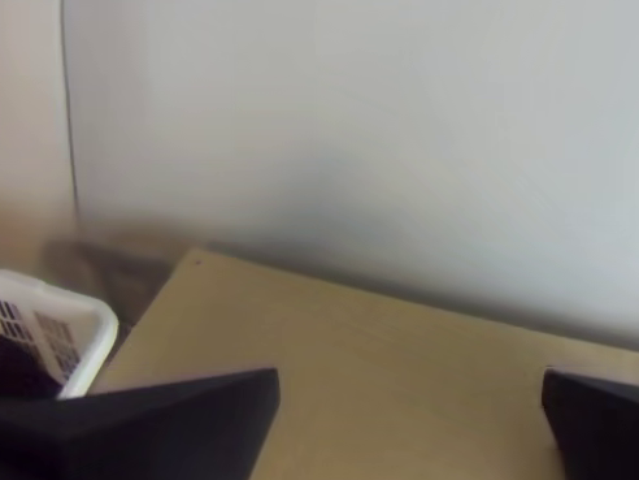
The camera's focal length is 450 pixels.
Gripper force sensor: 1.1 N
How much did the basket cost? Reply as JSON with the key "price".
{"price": "can't tell from the photo"}

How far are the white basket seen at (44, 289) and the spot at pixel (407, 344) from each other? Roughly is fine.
approximately 47 cm

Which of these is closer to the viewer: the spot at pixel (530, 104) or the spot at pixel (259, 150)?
the spot at pixel (530, 104)

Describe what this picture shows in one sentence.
A bare tan surface stands near a plain pale wall, with part of a white plastic basket at the left and two dark gripper fingers at the bottom edges.

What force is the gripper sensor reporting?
1.1 N

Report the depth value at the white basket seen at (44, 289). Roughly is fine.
approximately 51 cm

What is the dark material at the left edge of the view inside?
The white basket

